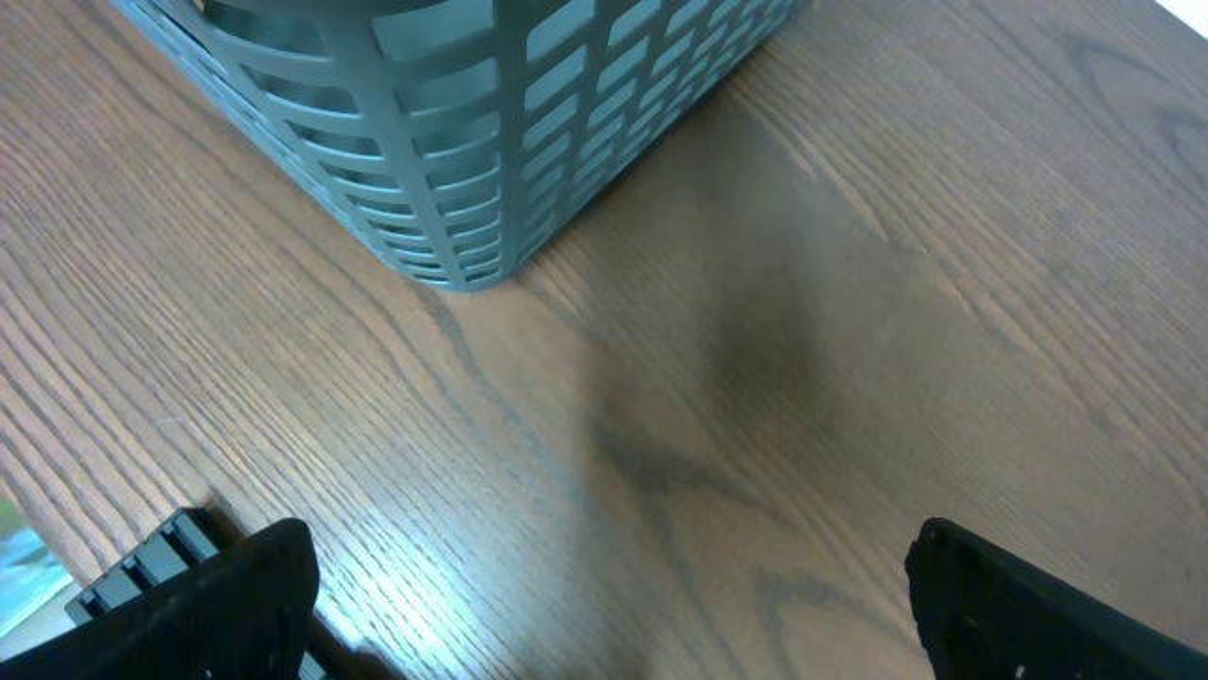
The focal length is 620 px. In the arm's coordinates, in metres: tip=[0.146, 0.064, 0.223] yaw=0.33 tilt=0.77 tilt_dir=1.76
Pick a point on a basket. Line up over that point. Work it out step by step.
Basket: pixel (450, 114)
Where the gripper would land: (546, 541)
Error right in the picture ≈ -0.037 m
Error up in the picture ≈ 0.107 m
Picture right, in the arm's axes = (cos(yaw), sin(yaw)) = (cos(0.33), sin(0.33)) = (0.946, 0.324)
Picture up, in the arm's axes = (-sin(yaw), cos(yaw)) = (-0.324, 0.946)
Move = error right × picture right + error up × picture up = -0.037 × (0.946, 0.324) + 0.107 × (-0.324, 0.946) = (-0.070, 0.089) m
Goal = tip + move = (0.146, 0.064) + (-0.070, 0.089) = (0.076, 0.153) m
Distance to move = √((-0.070)² + 0.089²) = 0.113 m
Lined up before moving (within 0.02 m)? 0.113 ≥ 0.02, so no
